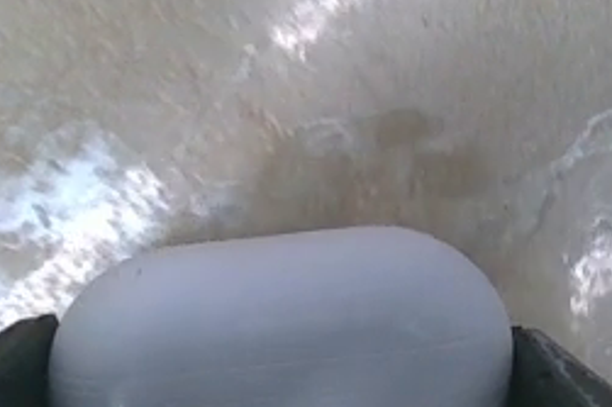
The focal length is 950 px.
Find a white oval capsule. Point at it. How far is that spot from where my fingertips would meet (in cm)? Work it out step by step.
Where the fingertips would meet: pixel (279, 345), depth: about 14.8 cm
White oval capsule: pixel (303, 369), depth: about 12.7 cm
Forward = object depth - fingertip depth = 12.7 - 14.8 = -2.1 cm
Right of the fingertips: about 0.4 cm
Down from the fingertips: about 0.0 cm
Total distance = sqrt(forward^2 + right^2 + down^2) = sqrt((-2.1)^2 + 0.4^2 + 0.0^2) = 2.1 cm
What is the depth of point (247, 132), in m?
0.169
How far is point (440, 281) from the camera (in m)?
0.133
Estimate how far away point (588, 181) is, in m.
0.165
